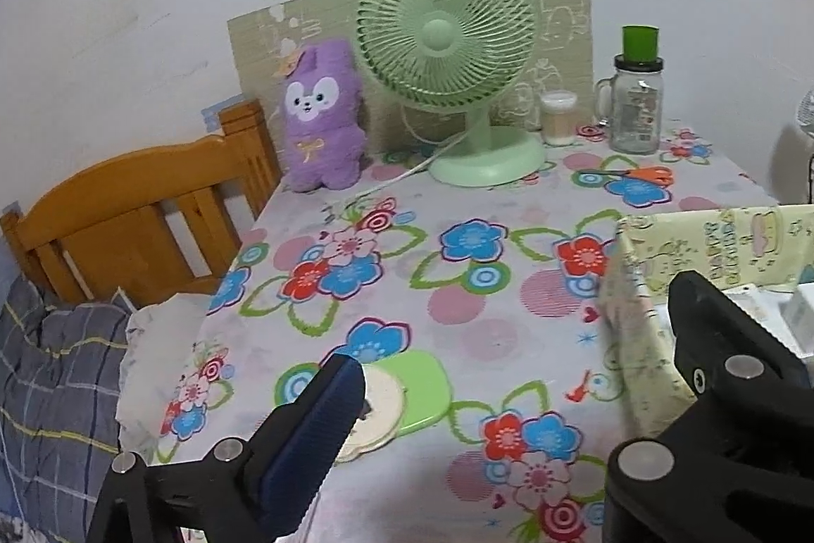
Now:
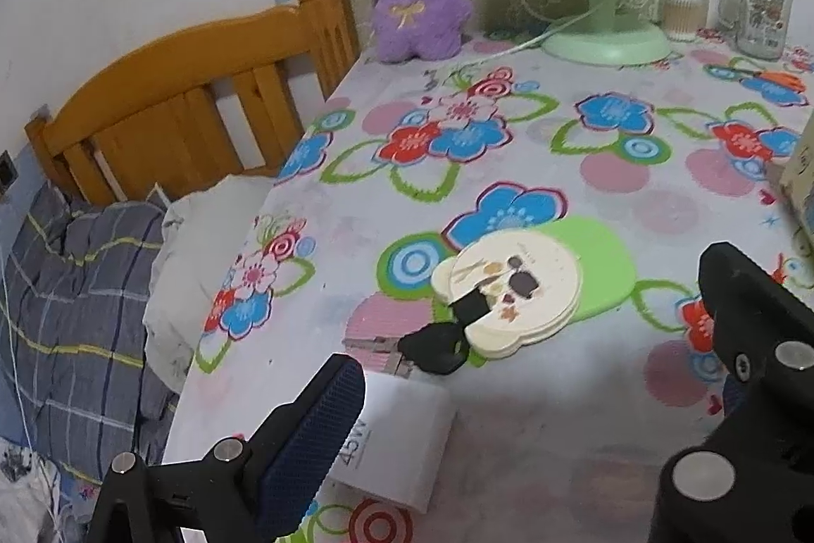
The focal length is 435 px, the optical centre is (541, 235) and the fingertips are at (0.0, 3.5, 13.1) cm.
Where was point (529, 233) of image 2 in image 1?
[372, 367]
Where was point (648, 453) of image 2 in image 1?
[440, 534]
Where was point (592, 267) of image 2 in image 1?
[417, 393]
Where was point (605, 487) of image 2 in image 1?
out of view
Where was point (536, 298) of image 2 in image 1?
[369, 420]
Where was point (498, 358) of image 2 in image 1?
[344, 462]
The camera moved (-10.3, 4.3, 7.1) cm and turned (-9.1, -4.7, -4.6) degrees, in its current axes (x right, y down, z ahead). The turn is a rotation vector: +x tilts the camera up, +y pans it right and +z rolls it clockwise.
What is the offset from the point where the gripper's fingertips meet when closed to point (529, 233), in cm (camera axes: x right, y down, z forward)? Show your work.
In image 1: (372, 367)
Lens distortion: too large to triangulate
Estimated depth: about 25.4 cm
Right of the camera = (x - centre x) * depth / focal length = (529 - 541) * 25.4 / 435 = -0.7 cm
Down from the camera = (y - centre y) * depth / focal length = (233 - 235) * 25.4 / 435 = -0.1 cm
From the fingertips = (right, down, depth) - fingertips = (-0.7, -0.1, 25.4) - (0.0, 3.5, 13.1) = (-0.7, -3.6, 12.3) cm
Between the fingers? no
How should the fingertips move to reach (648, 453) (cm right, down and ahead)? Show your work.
In image 1: (440, 534)
Lens distortion: too large to triangulate
Estimated depth: about 17.5 cm
Right of the camera: about 4.9 cm
Down from the camera: about 9.9 cm
From the fingertips = (right, down, depth) - fingertips = (4.9, 9.9, 17.5) - (0.0, 3.5, 13.1) = (4.9, 6.4, 4.4) cm
Between the fingers? no
